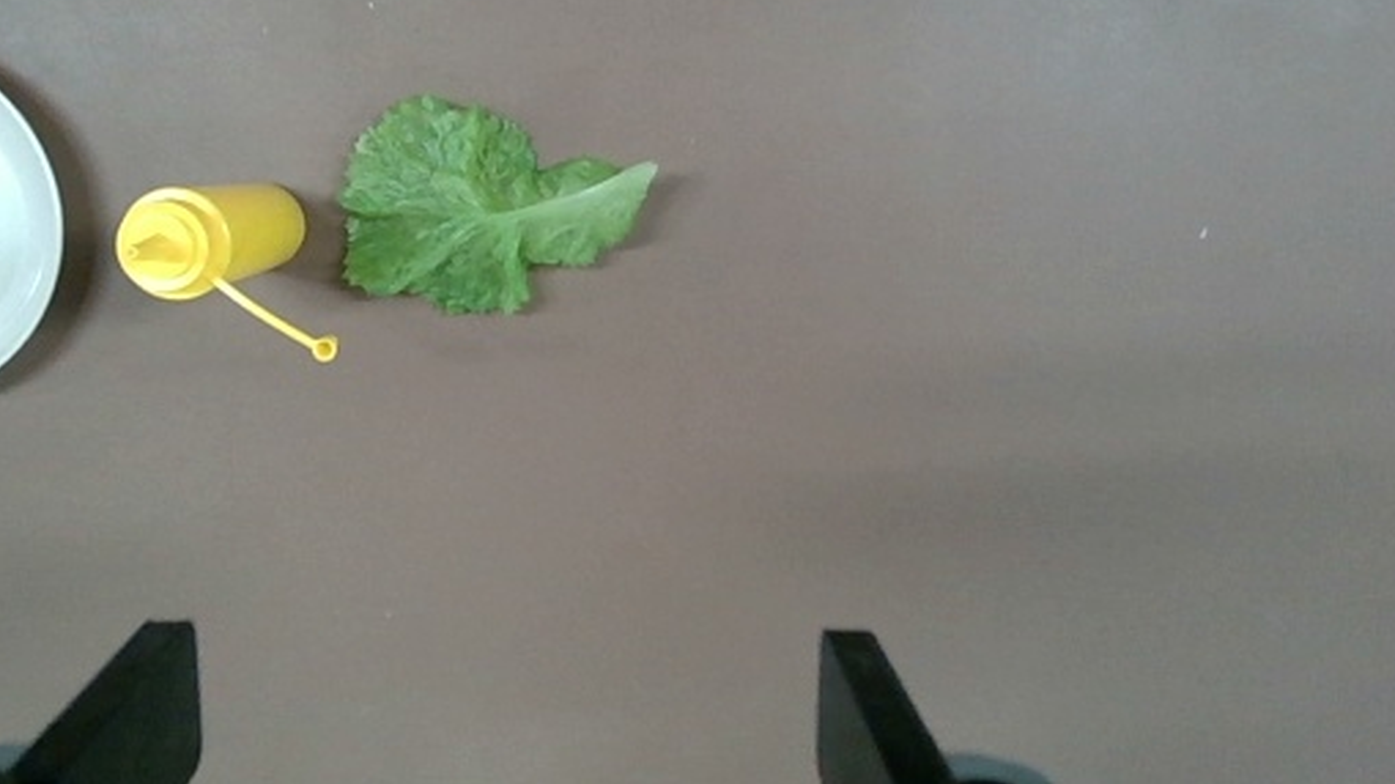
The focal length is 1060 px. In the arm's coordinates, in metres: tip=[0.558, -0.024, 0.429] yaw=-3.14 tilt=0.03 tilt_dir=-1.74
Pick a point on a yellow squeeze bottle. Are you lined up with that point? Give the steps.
Yellow squeeze bottle: at (212, 239)
Spot straight below the gripper: (557, 311)
Gap right in the picture ≈ -0.142 m
Gap up in the picture ≈ 0.049 m
Picture right, in the arm's axes = (cos(yaw), sin(yaw)) = (cos(-3.14), sin(-3.14)) = (-1.000, -0.002)
Picture up, in the arm's axes = (-sin(yaw), cos(yaw)) = (0.002, -1.000)
Move = gap right × picture right + gap up × picture up = -0.142 × (-1.000, -0.002) + 0.049 × (0.002, -1.000) = (0.142, -0.049) m
Target = tip + move = (0.558, -0.024) + (0.142, -0.049) = (0.700, -0.073) m
Length of the move = √(0.142² + (-0.049)²) = 0.150 m
Lined up (within 0.02 m)? 0.150 ≥ 0.02, so no
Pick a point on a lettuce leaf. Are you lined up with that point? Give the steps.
Lettuce leaf: at (483, 206)
Spot straight below the gripper: (557, 311)
Gap right in the picture ≈ -0.038 m
Gap up in the picture ≈ 0.059 m
Picture right, in the arm's axes = (cos(yaw), sin(yaw)) = (cos(-3.14), sin(-3.14)) = (-1.000, -0.002)
Picture up, in the arm's axes = (-sin(yaw), cos(yaw)) = (0.002, -1.000)
Move = gap right × picture right + gap up × picture up = -0.038 × (-1.000, -0.002) + 0.059 × (0.002, -1.000) = (0.038, -0.059) m
Target = tip + move = (0.558, -0.024) + (0.038, -0.059) = (0.596, -0.083) m
Length of the move = √(0.038² + (-0.059)²) = 0.070 m
Lined up (within 0.02 m)? 0.070 ≥ 0.02, so no
